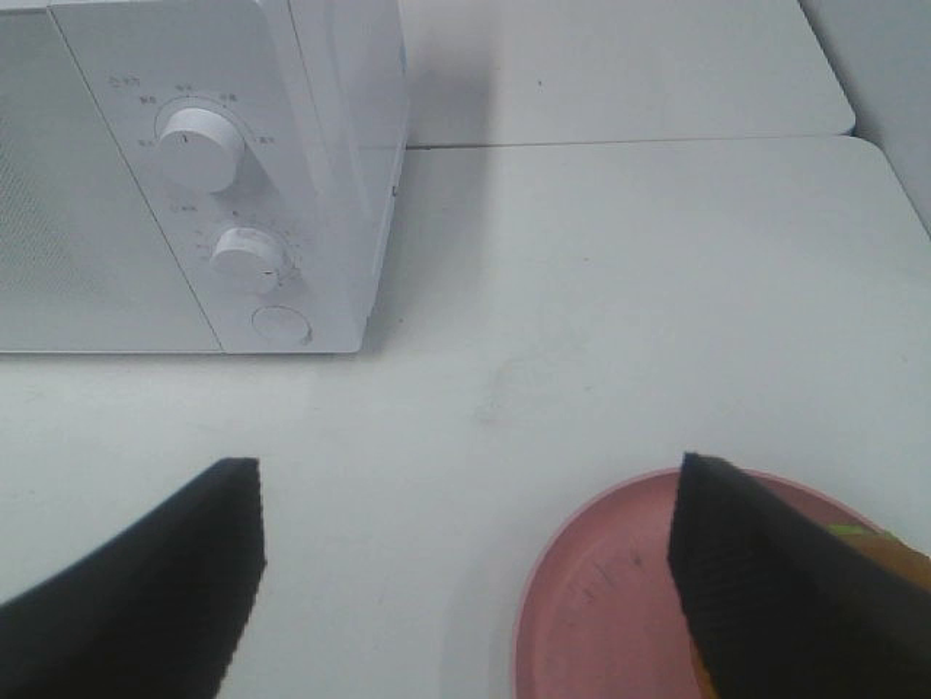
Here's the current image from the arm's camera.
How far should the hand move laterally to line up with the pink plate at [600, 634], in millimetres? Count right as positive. +70
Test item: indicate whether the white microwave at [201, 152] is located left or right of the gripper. left
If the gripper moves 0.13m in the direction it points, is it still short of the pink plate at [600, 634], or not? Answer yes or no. yes
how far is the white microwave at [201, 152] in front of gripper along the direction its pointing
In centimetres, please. 24.7
